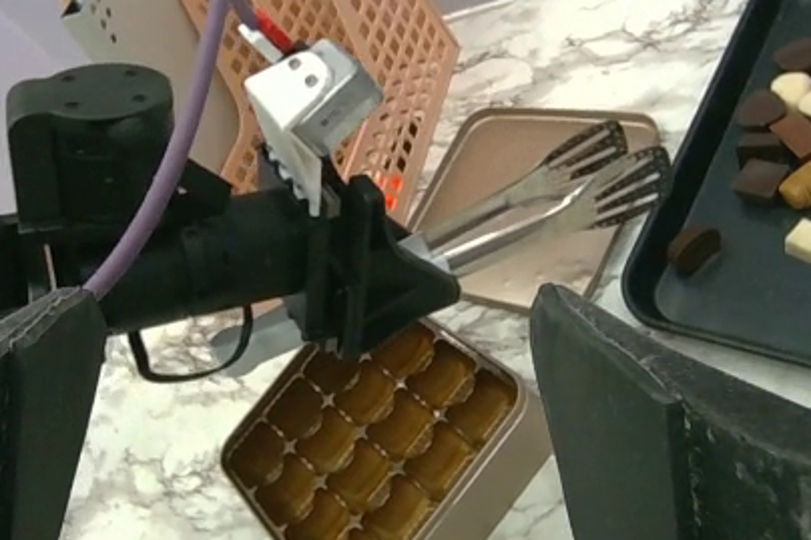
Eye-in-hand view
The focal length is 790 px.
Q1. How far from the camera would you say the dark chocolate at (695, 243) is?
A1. 51.3cm

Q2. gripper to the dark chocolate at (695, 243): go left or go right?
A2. right

